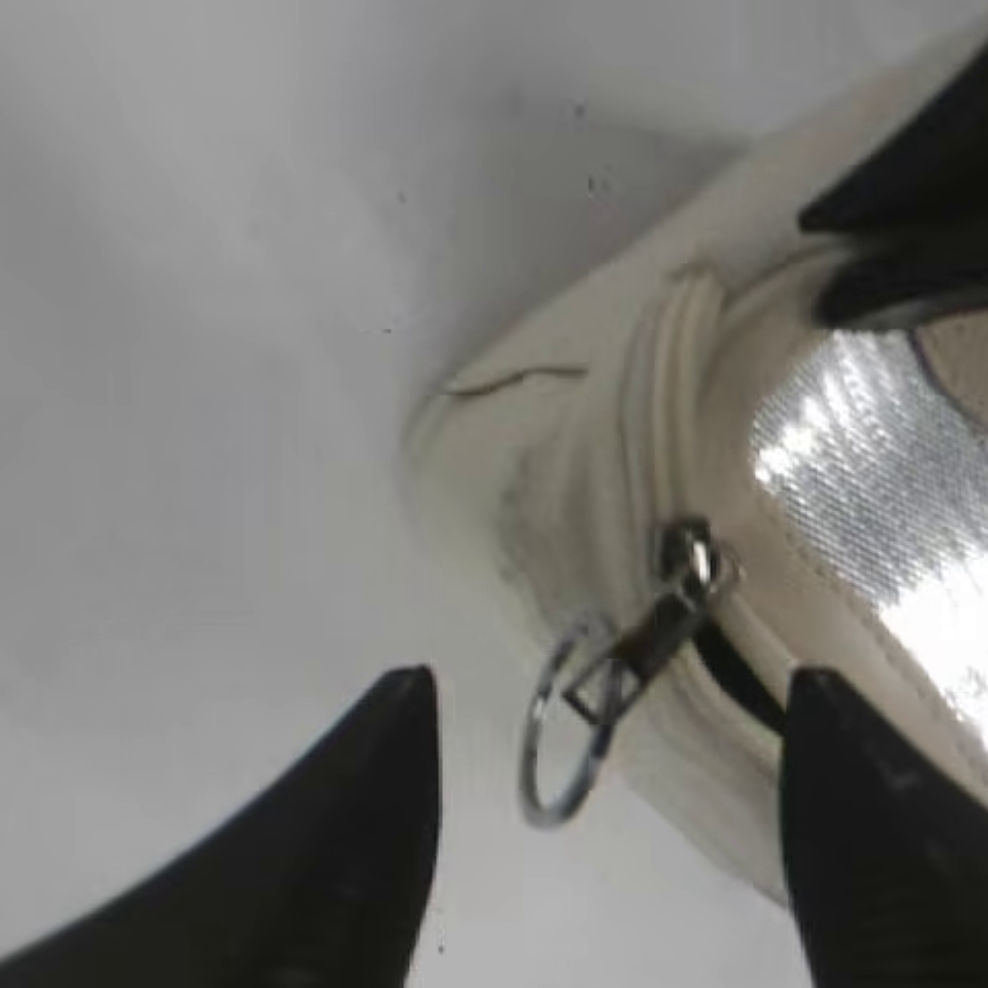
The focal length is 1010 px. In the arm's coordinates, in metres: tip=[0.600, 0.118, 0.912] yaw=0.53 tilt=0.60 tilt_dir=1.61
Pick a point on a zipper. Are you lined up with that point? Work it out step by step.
Zipper: at (653, 443)
Going straight down, the gripper lands at: (424, 679)
Error right in the picture: about 0.005 m
Error up in the picture: about 0.038 m
Picture right, in the arm's axes = (cos(yaw), sin(yaw)) = (cos(0.53), sin(0.53)) = (0.863, 0.506)
Picture up, in the arm's axes = (-sin(yaw), cos(yaw)) = (-0.506, 0.863)
Move = error right * picture right + error up * picture up = 0.005 * (0.863, 0.506) + 0.038 * (-0.506, 0.863) = (-0.015, 0.035) m
Goal = tip + move = (0.600, 0.118) + (-0.015, 0.035) = (0.585, 0.153) m
Length of the move = sqrt((-0.015)^2 + 0.035^2) = 0.038 m
Lined up (within 0.02 m)? 0.038 >= 0.02, so no
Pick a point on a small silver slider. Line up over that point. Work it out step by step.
Small silver slider: at (688, 567)
Going straight down, the gripper lands at: (424, 679)
Error right in the picture: about 0.009 m
Error up in the picture: about 0.023 m
Picture right, in the arm's axes = (cos(yaw), sin(yaw)) = (cos(0.53), sin(0.53)) = (0.863, 0.506)
Picture up, in the arm's axes = (-sin(yaw), cos(yaw)) = (-0.506, 0.863)
Move = error right * picture right + error up * picture up = 0.009 * (0.863, 0.506) + 0.023 * (-0.506, 0.863) = (-0.004, 0.024) m
Goal = tip + move = (0.600, 0.118) + (-0.004, 0.024) = (0.596, 0.142) m
Length of the move = sqrt((-0.004)^2 + 0.024^2) = 0.024 m
Lined up before the move (within 0.02 m)? 0.024 >= 0.02, so no
